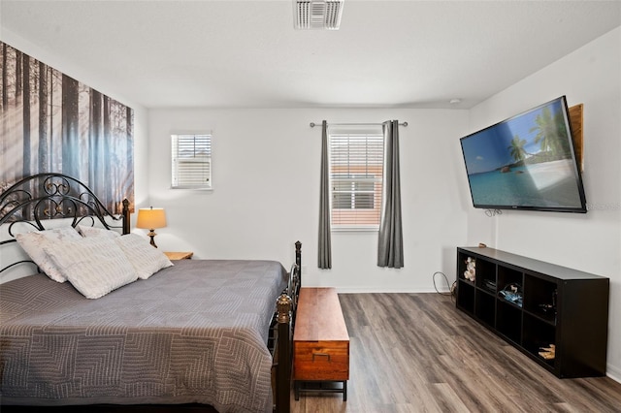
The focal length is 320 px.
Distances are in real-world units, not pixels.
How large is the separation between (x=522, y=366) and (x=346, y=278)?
90.5 inches

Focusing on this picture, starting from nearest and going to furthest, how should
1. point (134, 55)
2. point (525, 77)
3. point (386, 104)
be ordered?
point (134, 55) < point (525, 77) < point (386, 104)

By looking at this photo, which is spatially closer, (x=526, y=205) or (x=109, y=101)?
(x=526, y=205)

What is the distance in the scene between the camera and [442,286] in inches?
178

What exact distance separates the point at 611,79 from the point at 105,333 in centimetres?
371

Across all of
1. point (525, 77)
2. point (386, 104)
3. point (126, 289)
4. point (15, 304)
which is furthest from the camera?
point (386, 104)

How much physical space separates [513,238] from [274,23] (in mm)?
3229

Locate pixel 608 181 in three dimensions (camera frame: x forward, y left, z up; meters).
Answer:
(2.42, -2.25, 0.19)

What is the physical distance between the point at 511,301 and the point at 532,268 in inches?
15.2

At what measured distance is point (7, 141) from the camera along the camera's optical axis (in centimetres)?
230

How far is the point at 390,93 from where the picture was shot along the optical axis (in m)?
3.79

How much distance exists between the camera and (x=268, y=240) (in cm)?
448

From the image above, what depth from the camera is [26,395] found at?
158 cm

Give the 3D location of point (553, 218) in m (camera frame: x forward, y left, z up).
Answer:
(2.95, -2.23, -0.11)

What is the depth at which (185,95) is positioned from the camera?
3861 millimetres

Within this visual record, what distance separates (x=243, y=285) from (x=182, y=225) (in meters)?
2.40

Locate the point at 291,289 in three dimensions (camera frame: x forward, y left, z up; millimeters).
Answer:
(2381, 140, -614)

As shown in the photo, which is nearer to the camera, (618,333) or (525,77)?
(618,333)

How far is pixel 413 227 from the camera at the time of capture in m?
4.50

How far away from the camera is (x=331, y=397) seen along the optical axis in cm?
215

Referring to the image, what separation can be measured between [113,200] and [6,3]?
6.55 ft

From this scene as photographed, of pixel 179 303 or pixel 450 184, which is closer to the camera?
pixel 179 303

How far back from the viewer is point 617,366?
7.69 feet
